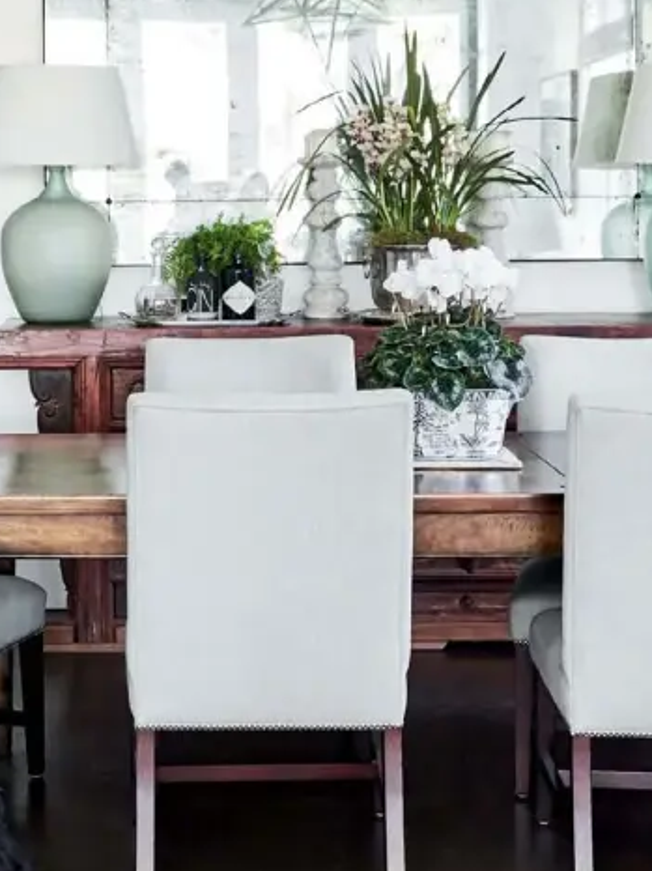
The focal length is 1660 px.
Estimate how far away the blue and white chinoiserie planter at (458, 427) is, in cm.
309.0
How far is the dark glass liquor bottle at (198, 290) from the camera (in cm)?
449.6
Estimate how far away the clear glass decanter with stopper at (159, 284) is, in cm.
449.6
